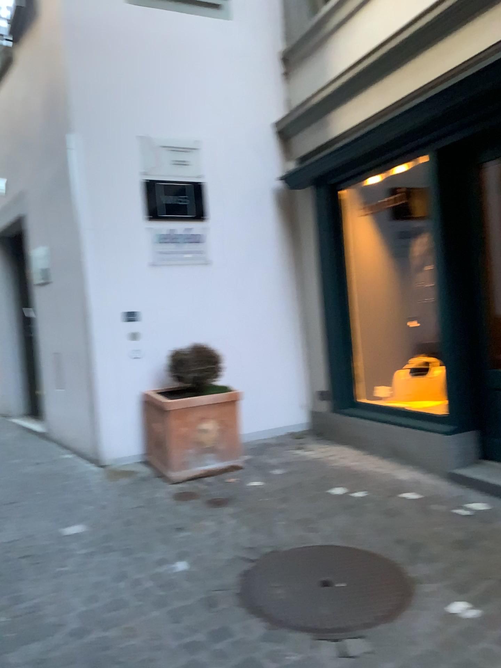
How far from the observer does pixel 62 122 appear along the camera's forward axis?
4.06 meters

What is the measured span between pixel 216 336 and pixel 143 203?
1198 millimetres

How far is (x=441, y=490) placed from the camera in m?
3.22

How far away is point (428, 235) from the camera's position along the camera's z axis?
3.55 meters

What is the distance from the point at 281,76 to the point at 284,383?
104 inches

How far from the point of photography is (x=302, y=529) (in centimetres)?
288

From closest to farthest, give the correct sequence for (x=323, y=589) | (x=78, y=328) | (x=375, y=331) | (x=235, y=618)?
(x=235, y=618) < (x=323, y=589) < (x=78, y=328) < (x=375, y=331)

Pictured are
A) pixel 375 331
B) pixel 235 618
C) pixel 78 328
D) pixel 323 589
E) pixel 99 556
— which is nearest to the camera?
pixel 235 618

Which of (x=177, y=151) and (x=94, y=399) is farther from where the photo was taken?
(x=177, y=151)

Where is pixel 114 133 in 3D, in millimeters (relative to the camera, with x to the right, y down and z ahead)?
(-1024, -1474, 4238)

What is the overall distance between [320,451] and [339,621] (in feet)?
6.97

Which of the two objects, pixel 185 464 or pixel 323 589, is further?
pixel 185 464

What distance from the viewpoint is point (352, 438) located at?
13.9 ft

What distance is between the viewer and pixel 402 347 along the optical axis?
411 centimetres

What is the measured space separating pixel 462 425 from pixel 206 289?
2.18m

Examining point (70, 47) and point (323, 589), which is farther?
point (70, 47)

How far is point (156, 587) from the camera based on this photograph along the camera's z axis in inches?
94.3

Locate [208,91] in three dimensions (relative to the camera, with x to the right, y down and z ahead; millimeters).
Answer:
(-331, -1919, 4539)

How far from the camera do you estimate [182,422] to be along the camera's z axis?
3.85 metres

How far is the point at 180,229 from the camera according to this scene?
450 centimetres

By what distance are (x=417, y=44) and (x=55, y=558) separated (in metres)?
3.54

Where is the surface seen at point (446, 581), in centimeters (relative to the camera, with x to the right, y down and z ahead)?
(80, 104, 227)

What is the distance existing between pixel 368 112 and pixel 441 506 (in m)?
2.61
